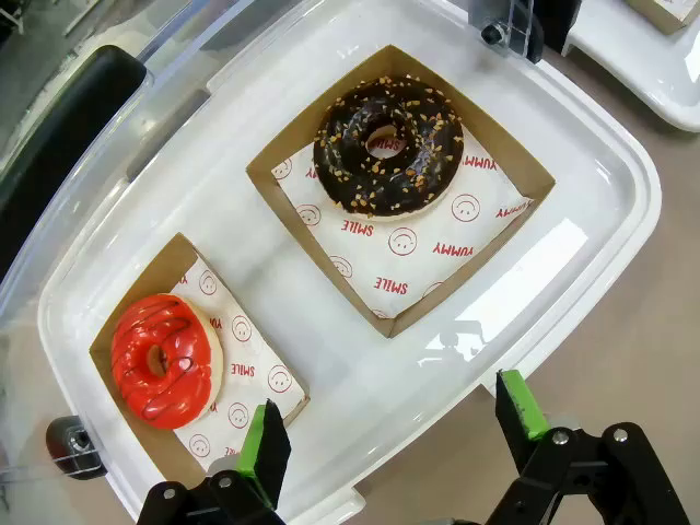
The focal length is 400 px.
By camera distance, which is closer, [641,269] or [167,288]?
[641,269]

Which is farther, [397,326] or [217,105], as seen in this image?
[217,105]

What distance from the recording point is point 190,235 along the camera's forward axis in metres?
0.276

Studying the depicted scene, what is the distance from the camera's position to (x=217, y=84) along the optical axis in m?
0.276

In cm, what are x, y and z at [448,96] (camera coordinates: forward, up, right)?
(22.3, 10.4, 6.2)

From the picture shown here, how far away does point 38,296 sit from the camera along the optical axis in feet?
0.984

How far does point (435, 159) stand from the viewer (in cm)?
20.9

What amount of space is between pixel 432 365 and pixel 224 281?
0.148 metres

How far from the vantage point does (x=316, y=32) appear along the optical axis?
269mm

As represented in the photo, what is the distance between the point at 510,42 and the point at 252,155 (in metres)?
0.197

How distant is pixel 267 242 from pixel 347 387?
0.108 metres

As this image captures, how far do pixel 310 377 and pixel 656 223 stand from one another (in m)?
0.254

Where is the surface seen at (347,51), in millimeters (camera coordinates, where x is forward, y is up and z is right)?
(262, 158, -1)

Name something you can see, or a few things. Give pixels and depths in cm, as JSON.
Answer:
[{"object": "red donut", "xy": [160, 359], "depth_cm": 25.5}]

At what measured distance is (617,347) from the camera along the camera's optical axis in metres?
0.208

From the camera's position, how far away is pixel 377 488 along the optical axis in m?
0.230

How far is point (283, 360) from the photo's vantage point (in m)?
0.245
